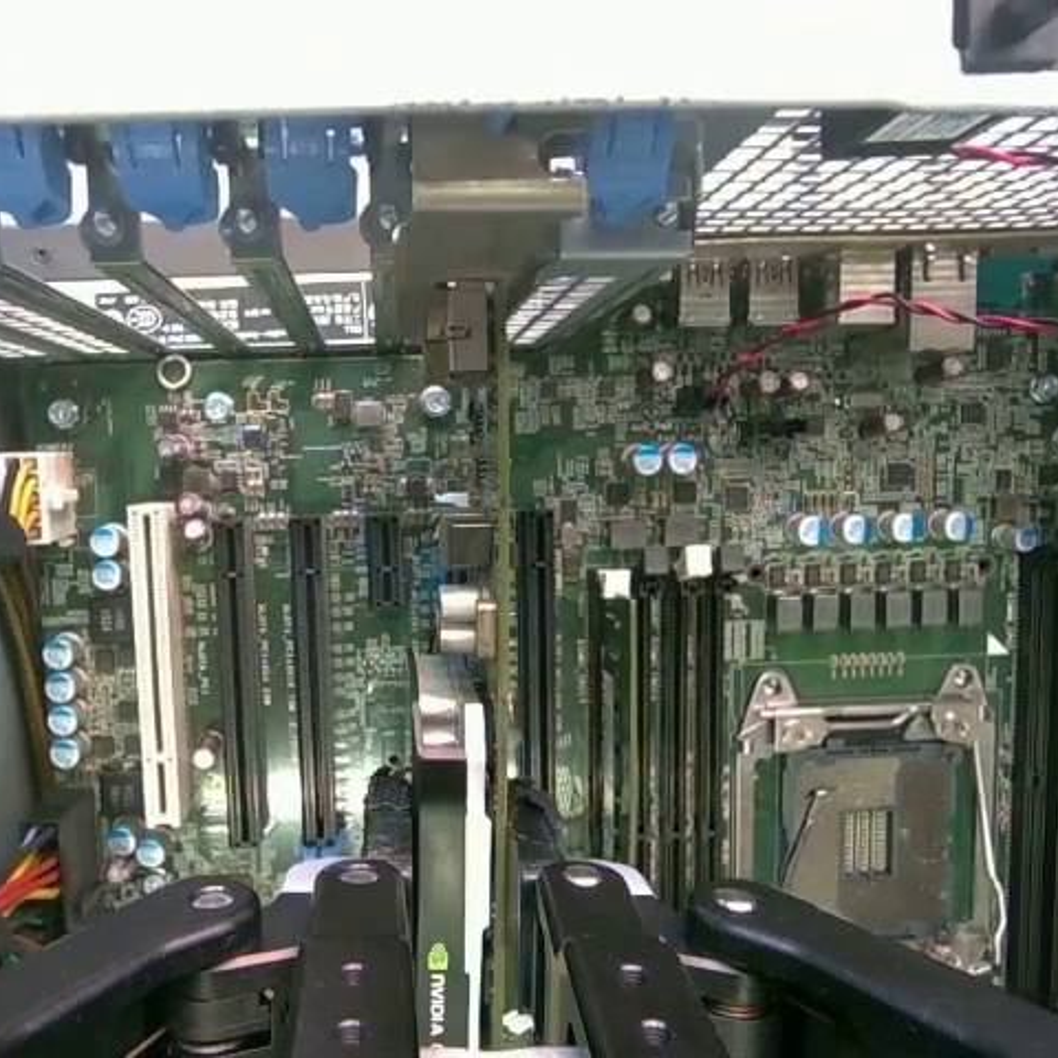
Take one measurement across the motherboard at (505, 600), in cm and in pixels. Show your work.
Actual size ≈ 28.5 cm
Edge pixels: (41, 563), (1046, 643)
Size in pixels = √((1046 - 41)² + (643 - 563)²) = 1008 px
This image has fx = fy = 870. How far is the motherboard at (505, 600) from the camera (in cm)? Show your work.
Depth = focal length · actual size / size in pixels = 870 · 28.5 / 1008 = 24.6 cm
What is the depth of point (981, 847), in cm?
25.3
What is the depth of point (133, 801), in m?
0.241
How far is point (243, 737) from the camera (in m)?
0.242
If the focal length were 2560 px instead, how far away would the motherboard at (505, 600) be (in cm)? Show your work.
Depth = focal length · actual size / size in pixels = 2560 · 28.5 / 1008 = 72.4 cm
